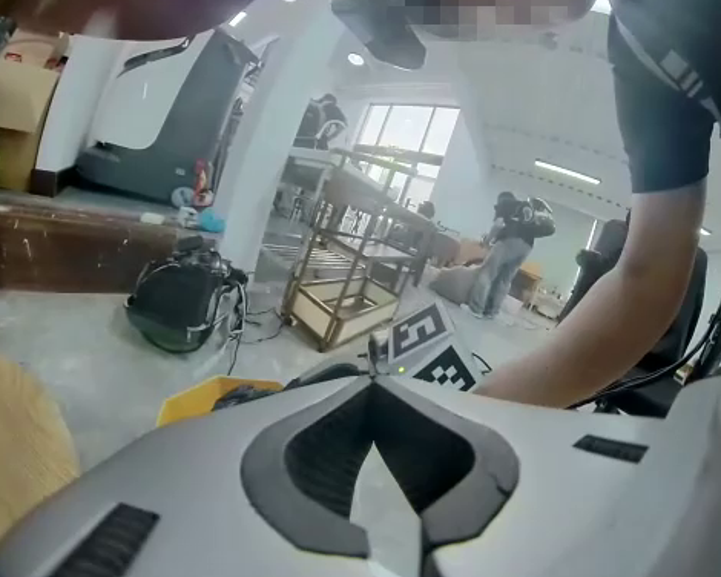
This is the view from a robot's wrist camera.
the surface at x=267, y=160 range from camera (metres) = 0.947
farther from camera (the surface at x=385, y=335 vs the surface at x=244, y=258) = surface at x=244, y=258
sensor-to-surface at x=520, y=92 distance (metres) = 1.940
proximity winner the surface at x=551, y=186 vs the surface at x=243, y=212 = surface at x=243, y=212
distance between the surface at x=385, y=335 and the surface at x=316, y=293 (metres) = 0.926
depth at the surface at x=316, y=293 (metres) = 1.125
